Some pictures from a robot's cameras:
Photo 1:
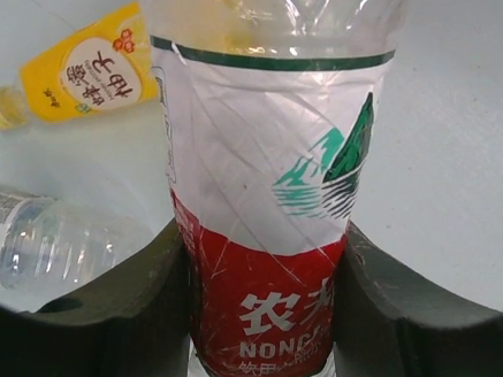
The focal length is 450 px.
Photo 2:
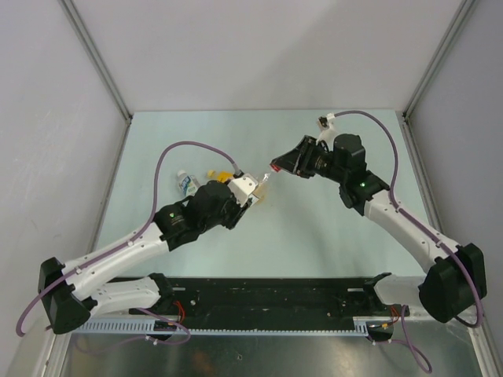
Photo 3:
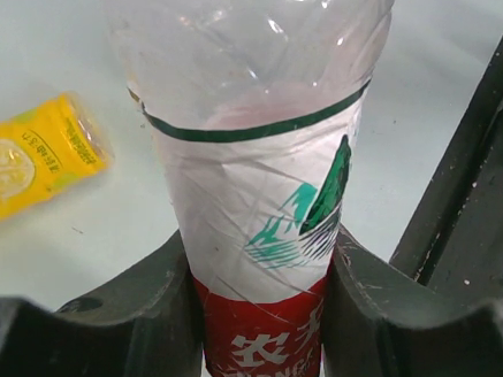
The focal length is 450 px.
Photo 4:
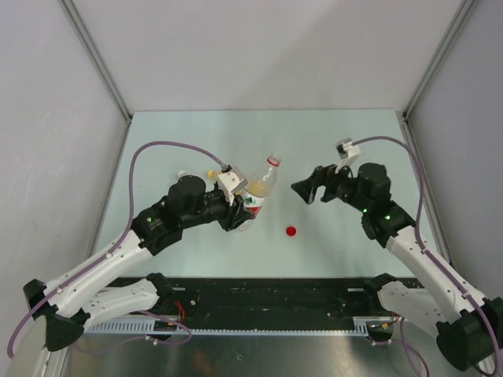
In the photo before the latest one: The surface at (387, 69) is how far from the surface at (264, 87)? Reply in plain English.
I get 40.6 cm.
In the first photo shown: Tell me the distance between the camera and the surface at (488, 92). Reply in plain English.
Depth: 29.6 cm.
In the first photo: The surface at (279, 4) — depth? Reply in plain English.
Close to 7.6 cm.
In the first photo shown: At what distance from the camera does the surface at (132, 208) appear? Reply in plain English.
The depth is 35.2 cm.
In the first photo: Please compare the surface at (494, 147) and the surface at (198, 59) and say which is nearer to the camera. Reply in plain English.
Should be the surface at (198, 59).
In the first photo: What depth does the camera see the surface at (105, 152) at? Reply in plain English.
It's about 35.8 cm away.
